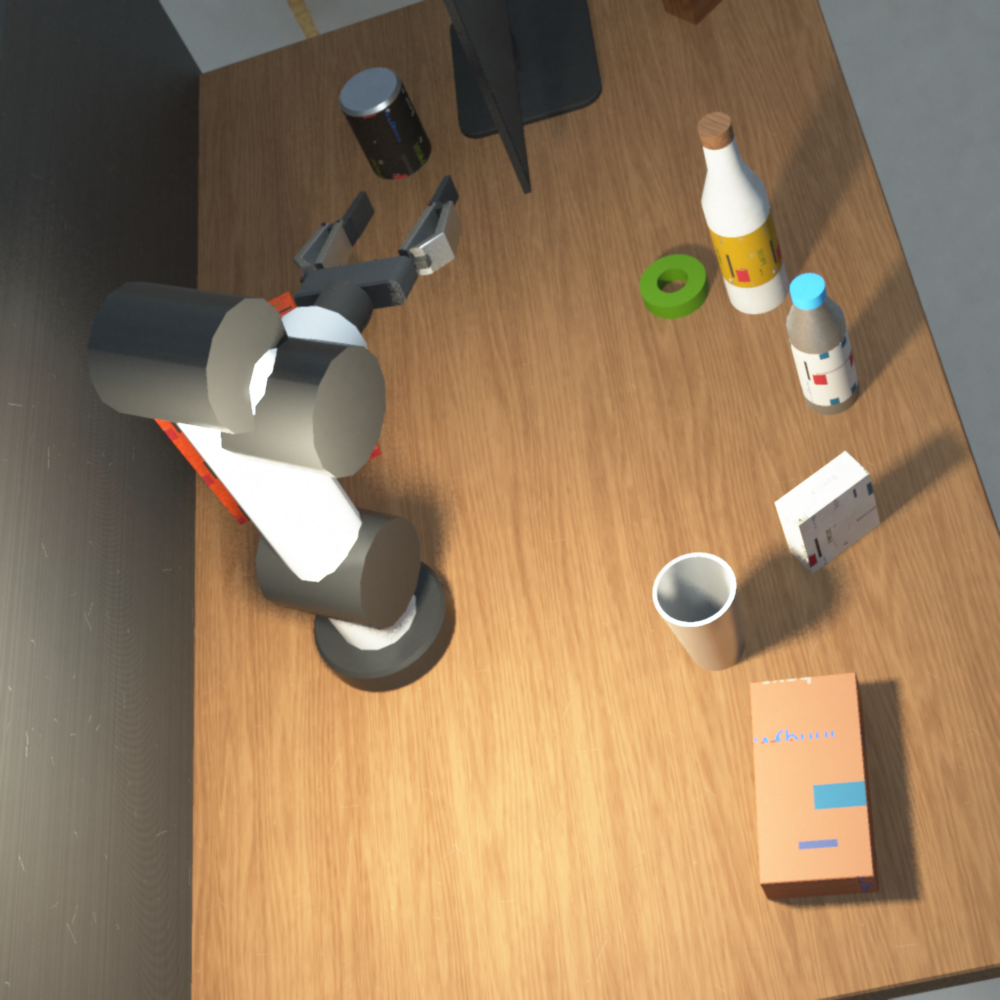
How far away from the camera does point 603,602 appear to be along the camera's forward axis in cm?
148.9

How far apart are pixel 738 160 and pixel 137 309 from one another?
23.04 inches

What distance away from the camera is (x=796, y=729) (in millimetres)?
1325

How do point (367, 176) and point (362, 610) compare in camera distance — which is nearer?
point (362, 610)

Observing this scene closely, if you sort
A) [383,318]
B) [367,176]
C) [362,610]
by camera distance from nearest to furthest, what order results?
[362,610] → [383,318] → [367,176]

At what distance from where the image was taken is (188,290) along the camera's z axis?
3.900 ft

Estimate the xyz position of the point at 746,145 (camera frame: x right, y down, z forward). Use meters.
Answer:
(0.263, -0.378, 1.743)

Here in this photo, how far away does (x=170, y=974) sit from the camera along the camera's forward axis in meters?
1.372

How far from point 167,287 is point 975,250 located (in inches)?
70.37

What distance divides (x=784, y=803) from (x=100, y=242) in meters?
0.868

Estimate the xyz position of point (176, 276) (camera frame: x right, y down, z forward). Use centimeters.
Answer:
(-36.1, -24.9, 182.4)

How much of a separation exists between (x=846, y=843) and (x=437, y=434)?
611 millimetres

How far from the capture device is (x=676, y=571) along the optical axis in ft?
4.514

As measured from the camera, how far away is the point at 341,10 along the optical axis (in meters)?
3.499

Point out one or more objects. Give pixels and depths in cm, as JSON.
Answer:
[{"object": "cup", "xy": [699, 600], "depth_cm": 141.2}, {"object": "bottle", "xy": [740, 222], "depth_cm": 150.8}]

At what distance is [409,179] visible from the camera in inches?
73.75

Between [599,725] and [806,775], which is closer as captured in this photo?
[806,775]

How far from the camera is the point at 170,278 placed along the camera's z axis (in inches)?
71.00
